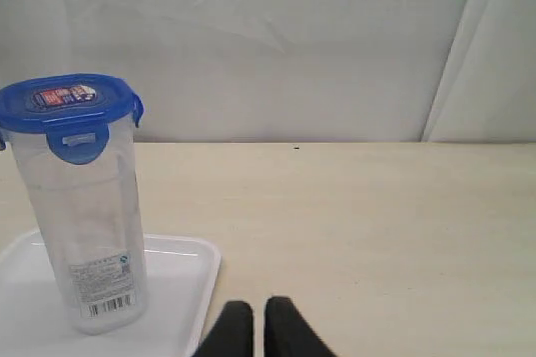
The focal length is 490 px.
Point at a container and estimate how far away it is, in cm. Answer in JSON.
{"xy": [66, 125], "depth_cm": 27.7}
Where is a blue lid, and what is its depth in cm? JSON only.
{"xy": [73, 107], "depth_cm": 29.2}
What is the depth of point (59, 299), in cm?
41.6
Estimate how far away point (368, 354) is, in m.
0.370
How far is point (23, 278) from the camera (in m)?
0.436
